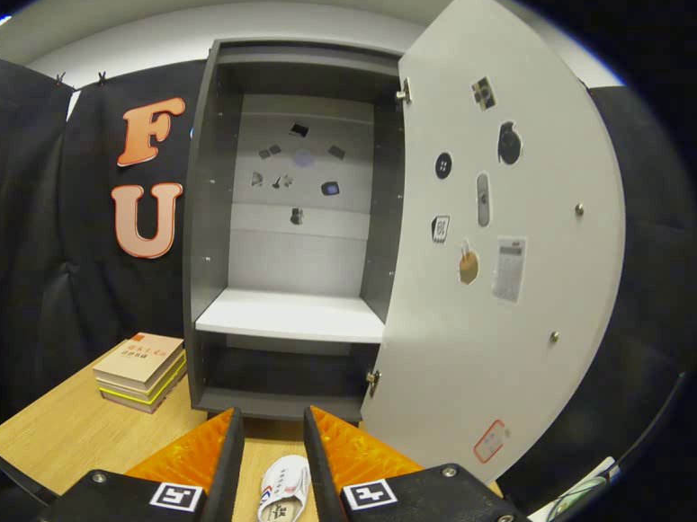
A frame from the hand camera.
camera-to-wooden table near (78, 430) distance ... 0.327 m
camera-to-point (86, 145) distance ... 0.734 m
camera-to-white shelf near (290, 315) distance ... 0.543 m
point (129, 305) depth value ... 0.865 m
